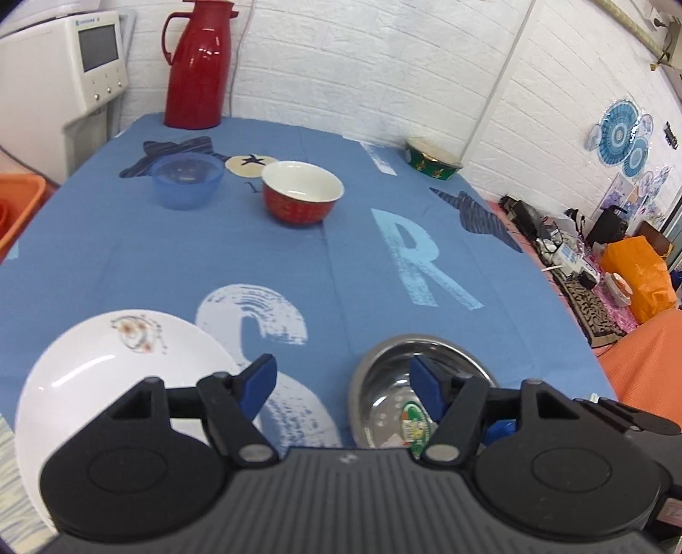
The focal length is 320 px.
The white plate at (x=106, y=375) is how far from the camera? Roughly 0.174 metres from the viewpoint.
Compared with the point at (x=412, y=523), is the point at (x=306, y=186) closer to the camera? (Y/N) N
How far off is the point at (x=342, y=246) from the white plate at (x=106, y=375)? Roughly 0.304 metres in a straight line.
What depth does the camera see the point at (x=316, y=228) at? I'd say 0.411 metres.
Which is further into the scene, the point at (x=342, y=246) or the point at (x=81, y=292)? That would be the point at (x=342, y=246).
